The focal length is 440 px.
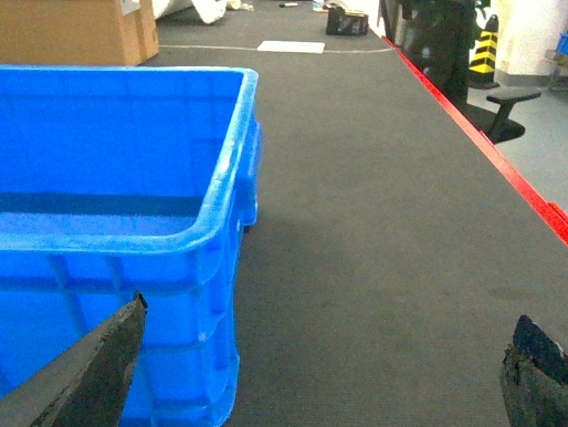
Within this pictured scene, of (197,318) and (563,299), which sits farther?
(563,299)

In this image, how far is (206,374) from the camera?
0.263 m

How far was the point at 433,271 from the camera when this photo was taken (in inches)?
18.10

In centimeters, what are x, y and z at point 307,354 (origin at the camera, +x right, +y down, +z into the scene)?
(1.9, 11.5, 35.9)

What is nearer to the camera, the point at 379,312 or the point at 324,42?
the point at 379,312

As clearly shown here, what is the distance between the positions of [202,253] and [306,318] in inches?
7.98

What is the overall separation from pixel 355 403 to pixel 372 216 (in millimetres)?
275

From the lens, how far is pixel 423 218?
0.553 meters

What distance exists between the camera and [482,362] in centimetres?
35.7

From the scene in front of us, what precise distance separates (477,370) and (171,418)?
0.236 m

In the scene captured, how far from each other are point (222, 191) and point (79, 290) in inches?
3.53

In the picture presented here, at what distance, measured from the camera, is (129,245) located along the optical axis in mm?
198

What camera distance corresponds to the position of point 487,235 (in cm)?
52.4

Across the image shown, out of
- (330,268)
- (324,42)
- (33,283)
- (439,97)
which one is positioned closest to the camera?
(33,283)

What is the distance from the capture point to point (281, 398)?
32.4 cm

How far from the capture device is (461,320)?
0.399 meters

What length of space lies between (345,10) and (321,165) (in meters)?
1.058

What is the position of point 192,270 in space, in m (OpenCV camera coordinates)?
(-0.045, 0.028, 0.215)

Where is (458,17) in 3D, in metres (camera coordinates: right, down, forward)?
(0.570, -0.645, 1.460)

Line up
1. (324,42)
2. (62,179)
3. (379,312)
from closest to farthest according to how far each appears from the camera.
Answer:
(379,312), (62,179), (324,42)

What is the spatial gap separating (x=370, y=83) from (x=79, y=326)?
96.7cm

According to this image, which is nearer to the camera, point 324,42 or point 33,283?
point 33,283

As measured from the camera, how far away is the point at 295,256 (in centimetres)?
47.4
